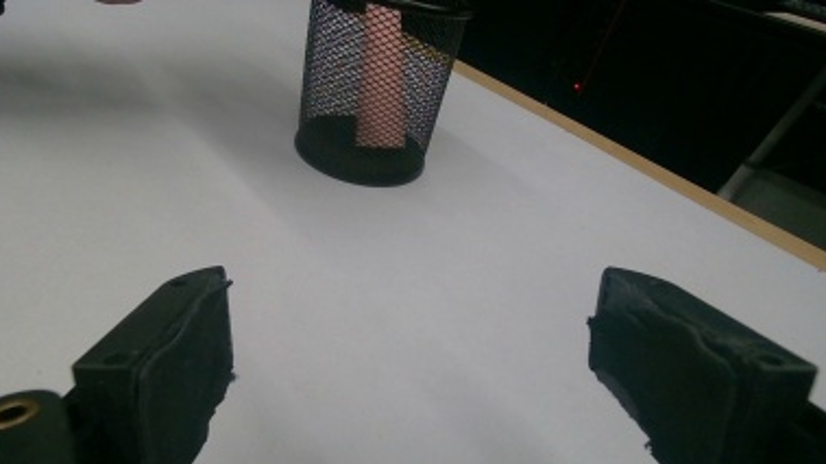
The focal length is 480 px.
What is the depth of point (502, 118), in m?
0.41
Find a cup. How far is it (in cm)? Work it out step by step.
Location: (378, 99)
Edges: (304, 79), (443, 96)
Size in pixels = √((443 − 304)² + (96 − 79)²) = 140 px
Real size ≈ 7.6 cm
Distance from the camera = focal length × real size ÷ size in pixels = 480 × 7.6 ÷ 140 = 26.1 cm
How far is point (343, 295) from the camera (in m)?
0.20
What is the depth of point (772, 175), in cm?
130.2
